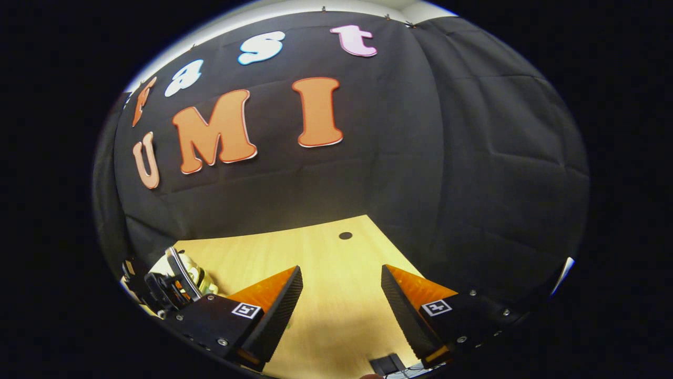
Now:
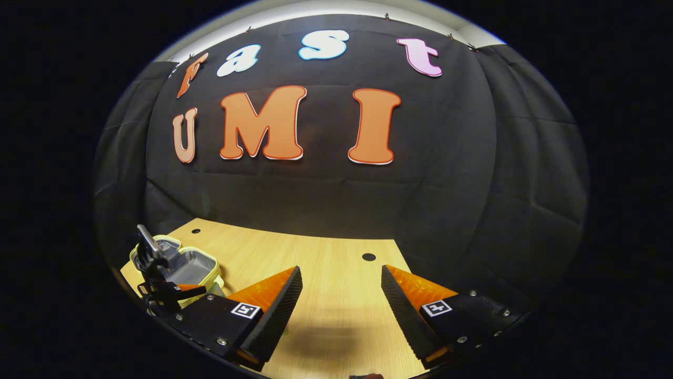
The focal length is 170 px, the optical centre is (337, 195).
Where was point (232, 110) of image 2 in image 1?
[184, 126]
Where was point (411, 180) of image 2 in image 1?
[365, 154]
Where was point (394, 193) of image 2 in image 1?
[352, 170]
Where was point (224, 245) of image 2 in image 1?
[209, 257]
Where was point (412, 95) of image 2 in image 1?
[350, 76]
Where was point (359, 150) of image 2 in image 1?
[308, 135]
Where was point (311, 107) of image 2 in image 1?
[256, 106]
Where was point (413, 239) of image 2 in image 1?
[384, 210]
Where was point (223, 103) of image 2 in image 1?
[174, 121]
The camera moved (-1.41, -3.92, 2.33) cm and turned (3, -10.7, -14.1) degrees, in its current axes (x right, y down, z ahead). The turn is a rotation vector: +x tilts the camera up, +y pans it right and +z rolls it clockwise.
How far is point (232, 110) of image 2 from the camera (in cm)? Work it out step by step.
In image 1: (184, 126)
Lens distortion: too large to triangulate
Estimated depth ≈ 47.7 cm
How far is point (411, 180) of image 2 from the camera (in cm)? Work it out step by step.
In image 1: (365, 154)
Lens distortion: small
Without the rotation = (365, 154) rotated by (-3, 10.7, 14.1) degrees = (407, 174)
Shift in y = 174 - 180 = -6 px, too small to triangulate
Estimated depth ≈ 59.7 cm
